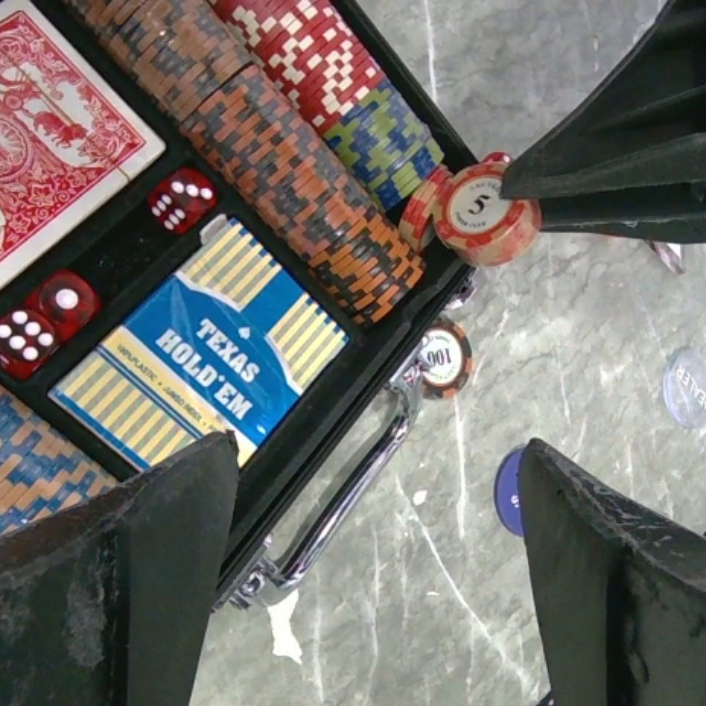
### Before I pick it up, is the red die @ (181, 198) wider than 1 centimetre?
yes

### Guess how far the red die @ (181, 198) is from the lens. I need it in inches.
9.3 inches

